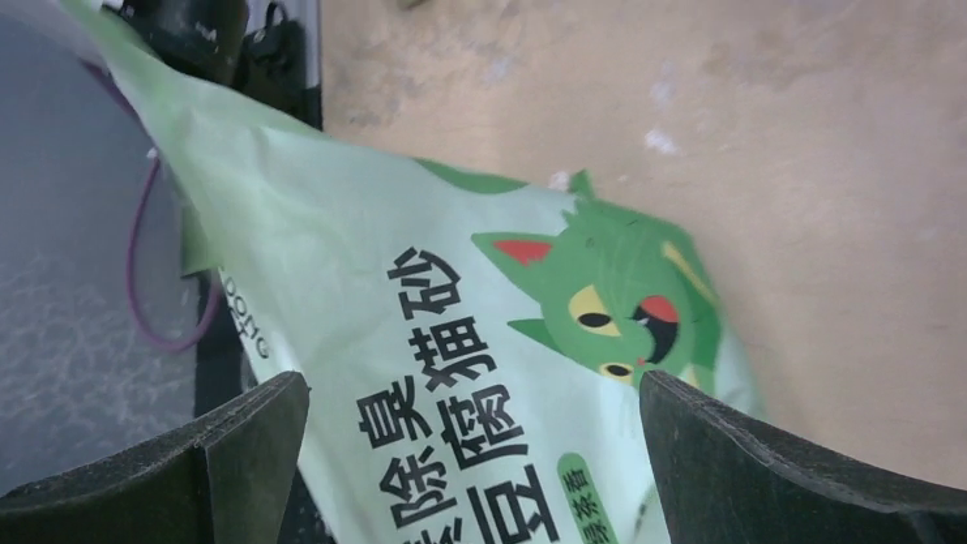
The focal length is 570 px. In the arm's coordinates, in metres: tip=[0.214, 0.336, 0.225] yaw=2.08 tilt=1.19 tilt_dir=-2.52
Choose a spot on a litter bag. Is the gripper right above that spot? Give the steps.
Litter bag: pixel (473, 299)
Going straight down, the gripper lands at: (518, 408)
Error right in the picture ~ -0.017 m
Error up in the picture ~ 0.044 m
Picture right, in the arm's axes = (cos(yaw), sin(yaw)) = (cos(2.08), sin(2.08)) = (-0.487, 0.873)
Picture up, in the arm's axes = (-sin(yaw), cos(yaw)) = (-0.873, -0.487)
Move = error right * picture right + error up * picture up = -0.017 * (-0.487, 0.873) + 0.044 * (-0.873, -0.487) = (-0.030, -0.036) m
Goal = tip + move = (0.214, 0.336) + (-0.030, -0.036) = (0.184, 0.300) m
Length of the move = sqrt((-0.030)**2 + (-0.036)**2) = 0.047 m
Lined up (within 0.02 m)? 0.047 >= 0.02, so no
